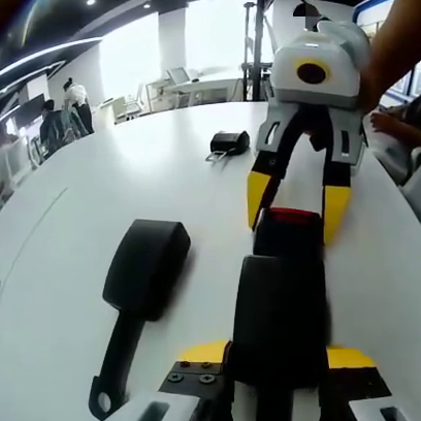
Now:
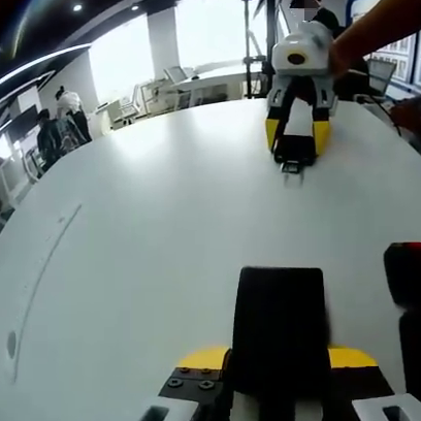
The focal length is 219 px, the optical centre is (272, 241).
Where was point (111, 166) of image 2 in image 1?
[97, 157]
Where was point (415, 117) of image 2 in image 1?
[398, 123]
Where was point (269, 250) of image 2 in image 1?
[174, 215]
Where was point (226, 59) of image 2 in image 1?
[228, 63]
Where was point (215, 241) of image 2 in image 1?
[142, 210]
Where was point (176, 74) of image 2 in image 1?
[179, 76]
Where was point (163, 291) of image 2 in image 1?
[101, 240]
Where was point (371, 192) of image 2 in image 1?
hidden
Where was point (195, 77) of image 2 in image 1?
[195, 80]
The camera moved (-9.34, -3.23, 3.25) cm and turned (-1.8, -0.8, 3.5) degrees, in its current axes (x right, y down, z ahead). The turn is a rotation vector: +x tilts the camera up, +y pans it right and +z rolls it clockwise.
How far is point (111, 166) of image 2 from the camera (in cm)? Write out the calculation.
Match in image 1: (97, 157)
Lens distortion: too large to triangulate
Estimated depth ≈ 29.6 cm
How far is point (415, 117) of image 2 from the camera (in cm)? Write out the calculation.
Match in image 1: (398, 123)
Lens distortion: too large to triangulate
Estimated depth ≈ 66.1 cm
